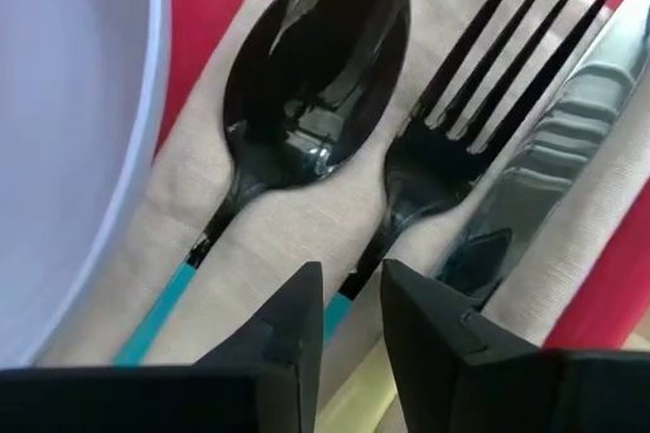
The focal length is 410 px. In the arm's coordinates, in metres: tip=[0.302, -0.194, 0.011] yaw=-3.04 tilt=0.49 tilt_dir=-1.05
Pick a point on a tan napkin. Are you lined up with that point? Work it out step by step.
Tan napkin: pixel (304, 225)
Going straight down, the gripper lands at: (352, 275)
Error right in the picture ≈ -0.014 m
Error up in the picture ≈ 0.014 m
Picture right, in the arm's axes = (cos(yaw), sin(yaw)) = (cos(-3.04), sin(-3.04)) = (-0.995, -0.101)
Picture up, in the arm's axes = (-sin(yaw), cos(yaw)) = (0.101, -0.995)
Move = error right × picture right + error up × picture up = -0.014 × (-0.995, -0.101) + 0.014 × (0.101, -0.995) = (0.015, -0.013) m
New position = tip + move = (0.302, -0.194) + (0.015, -0.013) = (0.317, -0.207) m
Length of the move = √(0.015² + (-0.013)²) = 0.01985 m
Lined up (within 0.02 m)? 0.01985 < 0.02, so yes
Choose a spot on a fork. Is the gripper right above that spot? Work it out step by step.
Fork: pixel (436, 169)
Going straight down, the gripper lands at: (352, 275)
Error right in the picture ≈ 0.023 m
Error up in the picture ≈ 0.029 m
Picture right, in the arm's axes = (cos(yaw), sin(yaw)) = (cos(-3.04), sin(-3.04)) = (-0.995, -0.101)
Picture up, in the arm's axes = (-sin(yaw), cos(yaw)) = (0.101, -0.995)
Move = error right × picture right + error up × picture up = 0.023 × (-0.995, -0.101) + 0.029 × (0.101, -0.995) = (-0.020, -0.031) m
New position = tip + move = (0.302, -0.194) + (-0.020, -0.031) = (0.282, -0.225) m
Length of the move = √((-0.020)² + (-0.031)²) = 0.037 m
Lined up (within 0.02 m)? 0.037 ≥ 0.02, so no
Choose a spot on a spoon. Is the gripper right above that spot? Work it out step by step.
Spoon: pixel (316, 71)
Going straight down, the gripper lands at: (352, 275)
Error right in the picture ≈ -0.007 m
Error up in the picture ≈ 0.055 m
Picture right, in the arm's axes = (cos(yaw), sin(yaw)) = (cos(-3.04), sin(-3.04)) = (-0.995, -0.101)
Picture up, in the arm's axes = (-sin(yaw), cos(yaw)) = (0.101, -0.995)
Move = error right × picture right + error up × picture up = -0.007 × (-0.995, -0.101) + 0.055 × (0.101, -0.995) = (0.013, -0.054) m
New position = tip + move = (0.302, -0.194) + (0.013, -0.054) = (0.315, -0.248) m
Length of the move = √(0.013² + (-0.054)²) = 0.056 m
Lined up (within 0.02 m)? 0.056 ≥ 0.02, so no
